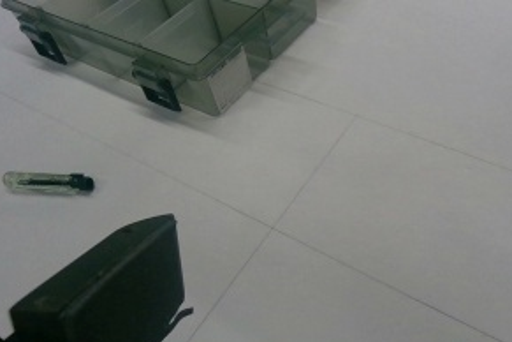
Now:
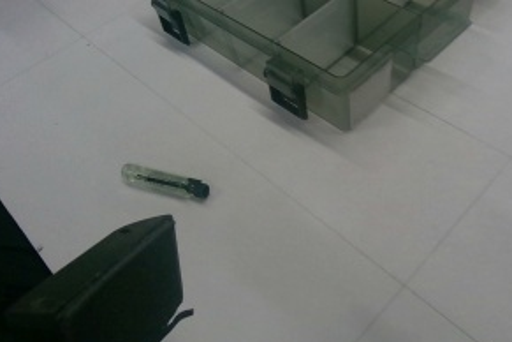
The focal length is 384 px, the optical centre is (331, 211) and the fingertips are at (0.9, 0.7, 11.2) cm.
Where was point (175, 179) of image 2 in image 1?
[57, 177]
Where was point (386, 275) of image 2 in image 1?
[257, 223]
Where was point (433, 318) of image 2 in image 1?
[298, 248]
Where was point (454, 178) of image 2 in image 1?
[310, 139]
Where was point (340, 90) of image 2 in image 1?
[198, 77]
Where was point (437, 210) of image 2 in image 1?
[297, 166]
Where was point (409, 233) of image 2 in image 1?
[274, 187]
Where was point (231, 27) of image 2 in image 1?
[98, 39]
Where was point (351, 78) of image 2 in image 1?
[205, 64]
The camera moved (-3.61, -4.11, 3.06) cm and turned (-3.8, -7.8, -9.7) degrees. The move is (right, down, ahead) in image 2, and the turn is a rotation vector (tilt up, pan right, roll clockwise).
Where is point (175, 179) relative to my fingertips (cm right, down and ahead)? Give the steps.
In image 1: (57, 177)
Lens distortion: small
Corrected for the turn = (57, 177) rotated by (3.8, 7.8, 9.7) degrees = (137, 116)
Shift in y = 116 - 179 = -63 px
Pixels from centre = 116 - 211 = -95 px
Depth = (focal length * move down - pixels from centre * move ahead) / shift = (384 * (-4.11) - (-95) * 3.06) / (-63) = (-1578.24 - (-290.7)) / (-63) = -1287.54 / (-63) = 20.4 cm
Right of the camera = (x - centre x) * depth / focal length = (175 - 331) * 20.4 / 384 = -8.3 cm
Down from the camera = (y - centre y) * depth / focal length = (179 - 211) * 20.4 / 384 = -1.7 cm
From the fingertips = (right, down, depth) - fingertips = (-8.3, -1.7, 20.4) - (0.9, 0.7, 11.2) = (-9.2, -2.4, 9.2) cm
Between the fingers? no
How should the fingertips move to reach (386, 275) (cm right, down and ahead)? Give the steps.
In image 1: (257, 223)
Lens distortion: small
Corrected for the turn = (257, 223) rotated by (3.8, 7.8, 9.7) degrees = (311, 190)
Shift in y = 190 - 275 = -85 px
Pixels from centre = 190 - 211 = -21 px
Depth = (focal length * move down - pixels from centre * move ahead) / shift = (384 * (-4.11) - (-21) * 3.06) / (-85) = (-1578.24 - (-64.26)) / (-85) = -1513.98 / (-85) = 17.8 cm
Right of the camera = (x - centre x) * depth / focal length = (386 - 331) * 17.8 / 384 = 2.5 cm
Down from the camera = (y - centre y) * depth / focal length = (275 - 211) * 17.8 / 384 = 3.0 cm
From the fingertips = (right, down, depth) - fingertips = (2.5, 3.0, 17.8) - (0.9, 0.7, 11.2) = (1.6, 2.3, 6.6) cm
Between the fingers? no
